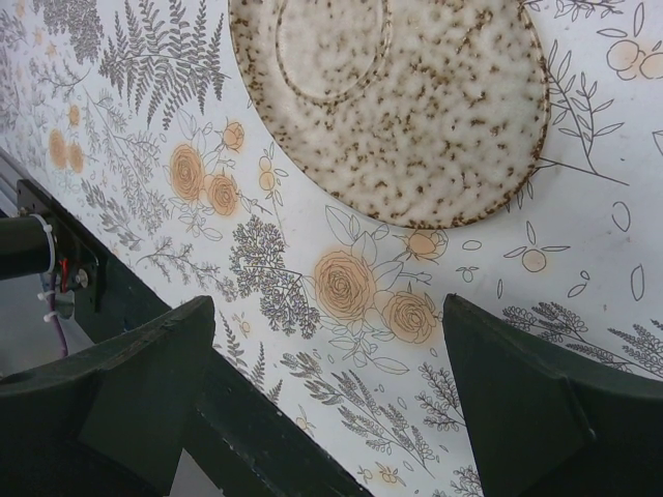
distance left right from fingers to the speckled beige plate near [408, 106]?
3.5 cm right
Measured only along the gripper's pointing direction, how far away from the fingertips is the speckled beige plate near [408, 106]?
8.2 cm
